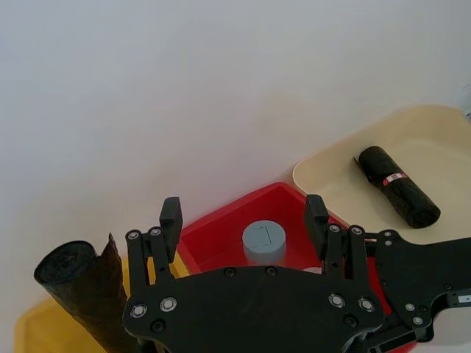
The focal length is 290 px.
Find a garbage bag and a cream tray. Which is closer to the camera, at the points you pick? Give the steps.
Garbage bag: pixel (397, 186), depth ≈ 43.5 cm
Cream tray: pixel (441, 125), depth ≈ 53.2 cm
Compare the depths: 43.5 < 53.2
Closer: garbage bag
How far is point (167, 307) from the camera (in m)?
0.099
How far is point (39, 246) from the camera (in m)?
0.314
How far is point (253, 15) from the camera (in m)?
0.319
